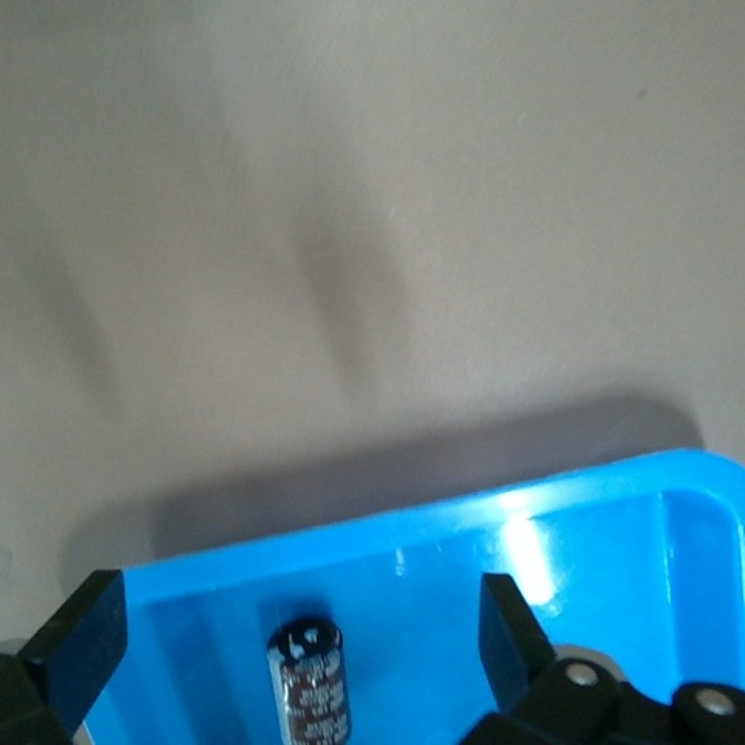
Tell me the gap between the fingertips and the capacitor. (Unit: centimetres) Roughly 8.0 cm
